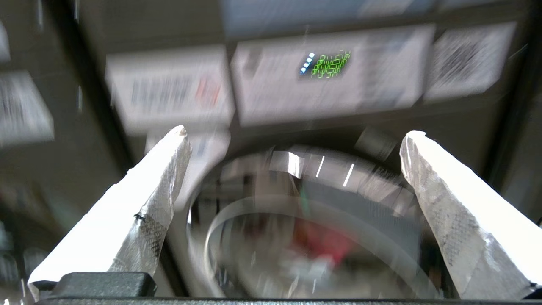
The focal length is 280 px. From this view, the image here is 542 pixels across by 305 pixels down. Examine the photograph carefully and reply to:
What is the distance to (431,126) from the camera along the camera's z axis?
436 millimetres

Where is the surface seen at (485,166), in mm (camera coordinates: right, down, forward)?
(414, 19, 528)

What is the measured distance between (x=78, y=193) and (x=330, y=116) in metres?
0.456

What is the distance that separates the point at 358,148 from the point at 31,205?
0.589 meters

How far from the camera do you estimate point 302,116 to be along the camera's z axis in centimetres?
41.1

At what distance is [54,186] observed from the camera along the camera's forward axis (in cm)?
48.4

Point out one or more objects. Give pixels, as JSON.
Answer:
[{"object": "red laundry", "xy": [326, 246]}]

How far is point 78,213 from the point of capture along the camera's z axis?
1.706 feet

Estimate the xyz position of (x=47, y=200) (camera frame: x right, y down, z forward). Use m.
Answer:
(-0.403, 0.078, 0.500)

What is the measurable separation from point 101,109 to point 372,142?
41.5 cm

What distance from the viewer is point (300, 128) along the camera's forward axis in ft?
1.394

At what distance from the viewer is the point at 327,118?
1.364 feet

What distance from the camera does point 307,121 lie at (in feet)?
1.373

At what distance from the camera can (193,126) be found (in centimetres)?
41.1
